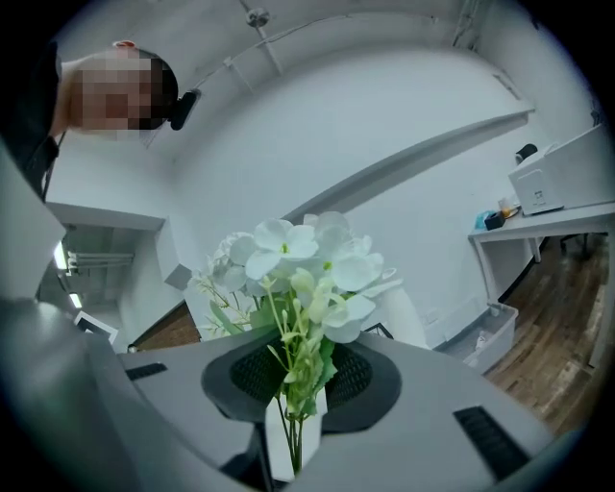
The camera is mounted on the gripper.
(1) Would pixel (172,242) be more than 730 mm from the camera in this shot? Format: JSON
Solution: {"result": true}
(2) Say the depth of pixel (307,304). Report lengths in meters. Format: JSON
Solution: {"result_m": 0.08}
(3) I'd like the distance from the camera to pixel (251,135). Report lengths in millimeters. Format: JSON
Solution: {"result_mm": 1023}
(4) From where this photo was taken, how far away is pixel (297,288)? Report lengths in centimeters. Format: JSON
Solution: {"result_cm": 8}
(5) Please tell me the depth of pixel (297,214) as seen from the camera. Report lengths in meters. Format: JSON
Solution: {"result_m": 1.01}
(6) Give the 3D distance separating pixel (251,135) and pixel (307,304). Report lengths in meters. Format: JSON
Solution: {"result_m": 1.49}
